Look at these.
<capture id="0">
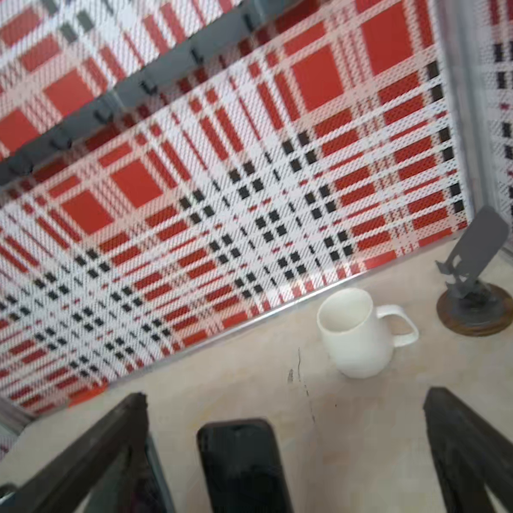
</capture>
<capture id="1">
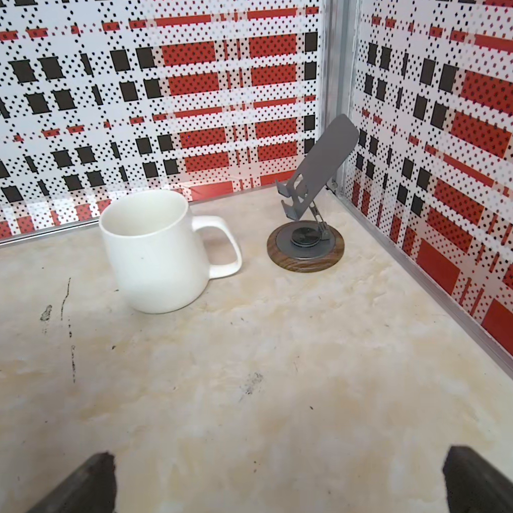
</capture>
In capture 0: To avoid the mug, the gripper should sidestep left.
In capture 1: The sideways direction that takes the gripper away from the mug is right.
